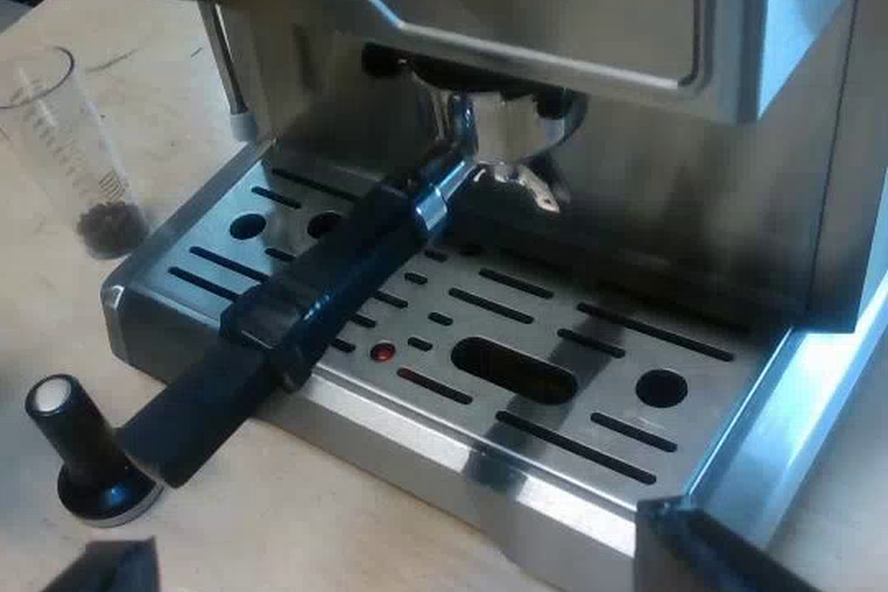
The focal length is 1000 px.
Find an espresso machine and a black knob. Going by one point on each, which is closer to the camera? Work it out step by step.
Espresso machine: at (543, 55), depth ≈ 23.5 cm
Black knob: at (83, 439), depth ≈ 44.5 cm
Comparison: 23.5 < 44.5
Closer: espresso machine
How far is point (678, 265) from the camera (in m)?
0.430
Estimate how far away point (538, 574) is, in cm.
40.2
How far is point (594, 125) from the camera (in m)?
0.407
